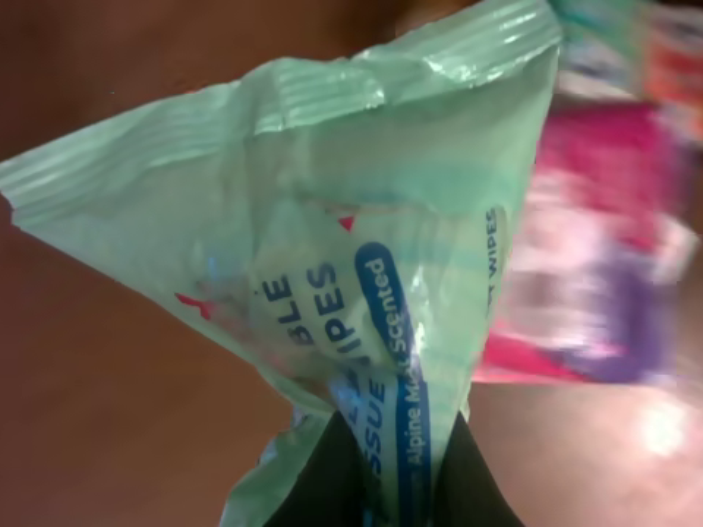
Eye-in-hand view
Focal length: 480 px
Q: Can you tell how far the surface at x=43, y=286 is from the camera?
A: Roughly 28.5 cm.
Q: Estimate depth: the surface at x=135, y=404.
A: Roughly 29.0 cm.
Q: If I'm looking through this camera, how far away is the pink package located at x=593, y=264?
A: Roughly 20.4 cm.
